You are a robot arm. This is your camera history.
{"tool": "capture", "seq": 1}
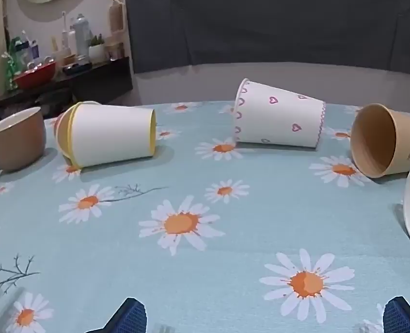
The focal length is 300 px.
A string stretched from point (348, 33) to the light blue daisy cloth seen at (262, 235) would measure 89.9 centimeters.
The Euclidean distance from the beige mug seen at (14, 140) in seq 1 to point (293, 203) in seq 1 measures 36.5 centimeters.
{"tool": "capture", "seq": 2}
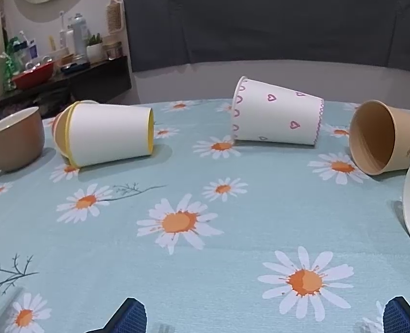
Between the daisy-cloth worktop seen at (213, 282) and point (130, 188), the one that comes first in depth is the daisy-cloth worktop seen at (213, 282).
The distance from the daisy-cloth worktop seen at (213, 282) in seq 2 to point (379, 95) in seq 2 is 98.2 centimeters.
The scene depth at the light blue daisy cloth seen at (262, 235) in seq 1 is 19.6 centimeters.
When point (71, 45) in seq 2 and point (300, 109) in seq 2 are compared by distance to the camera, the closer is point (300, 109) in seq 2.
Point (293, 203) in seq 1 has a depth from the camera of 22.5 centimeters.
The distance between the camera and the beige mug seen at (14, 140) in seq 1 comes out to 35.2 centimeters.
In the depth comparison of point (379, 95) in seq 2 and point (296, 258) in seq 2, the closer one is point (296, 258) in seq 2.
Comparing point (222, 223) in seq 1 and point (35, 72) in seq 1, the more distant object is point (35, 72) in seq 1.
